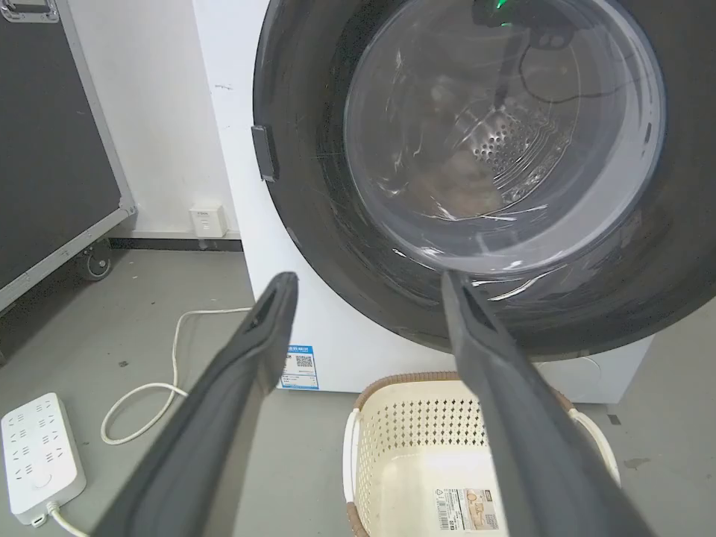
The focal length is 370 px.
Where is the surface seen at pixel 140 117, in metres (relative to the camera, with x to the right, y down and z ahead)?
(-0.597, -0.416, 1.001)

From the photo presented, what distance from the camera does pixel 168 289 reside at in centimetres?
103.6

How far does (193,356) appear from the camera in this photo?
803 mm

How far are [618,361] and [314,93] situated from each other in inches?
23.00

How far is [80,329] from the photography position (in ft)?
2.990

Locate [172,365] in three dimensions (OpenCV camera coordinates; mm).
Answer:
(-391, 205, 786)

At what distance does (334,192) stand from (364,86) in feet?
0.407

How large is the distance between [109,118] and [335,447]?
105.6 cm

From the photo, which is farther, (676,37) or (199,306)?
(199,306)

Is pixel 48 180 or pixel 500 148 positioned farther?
pixel 48 180

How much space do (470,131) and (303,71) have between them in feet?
0.663

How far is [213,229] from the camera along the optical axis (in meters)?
1.142

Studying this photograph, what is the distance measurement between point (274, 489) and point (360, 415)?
0.664 feet

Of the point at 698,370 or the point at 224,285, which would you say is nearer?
the point at 698,370

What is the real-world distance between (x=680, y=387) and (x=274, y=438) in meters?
0.756

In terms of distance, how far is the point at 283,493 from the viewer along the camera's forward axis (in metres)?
0.548

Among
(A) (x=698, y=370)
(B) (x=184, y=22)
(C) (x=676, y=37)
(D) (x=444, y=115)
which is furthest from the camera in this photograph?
(B) (x=184, y=22)

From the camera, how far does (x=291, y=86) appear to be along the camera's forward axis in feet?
1.232

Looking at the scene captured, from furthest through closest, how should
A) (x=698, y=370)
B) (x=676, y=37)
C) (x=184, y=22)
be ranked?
(x=184, y=22) > (x=698, y=370) > (x=676, y=37)

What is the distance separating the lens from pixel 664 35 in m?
0.298

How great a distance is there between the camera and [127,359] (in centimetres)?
81.4

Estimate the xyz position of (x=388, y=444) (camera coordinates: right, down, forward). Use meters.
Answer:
(0.048, 0.275, 0.566)

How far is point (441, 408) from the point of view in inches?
21.67
